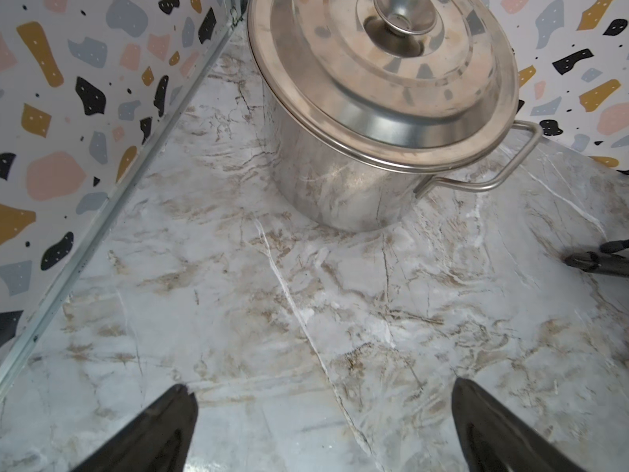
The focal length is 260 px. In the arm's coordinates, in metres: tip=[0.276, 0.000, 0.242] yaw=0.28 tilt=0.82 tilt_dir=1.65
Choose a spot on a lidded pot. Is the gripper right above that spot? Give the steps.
Lidded pot: at (359, 183)
Spot straight below the gripper: (283, 358)
Gap right in the picture ≈ 0.060 m
Gap up in the picture ≈ 0.154 m
Picture right, in the arm's axes = (cos(yaw), sin(yaw)) = (cos(0.28), sin(0.28)) = (0.961, 0.276)
Picture up, in the arm's axes = (-sin(yaw), cos(yaw)) = (-0.276, 0.961)
Move = gap right × picture right + gap up × picture up = 0.060 × (0.961, 0.276) + 0.154 × (-0.276, 0.961) = (0.015, 0.165) m
New position = tip + move = (0.276, 0.000) + (0.015, 0.165) = (0.291, 0.165) m
Length of the move = √(0.015² + 0.165²) = 0.166 m
Lined up (within 0.02 m)? 0.166 ≥ 0.02, so no
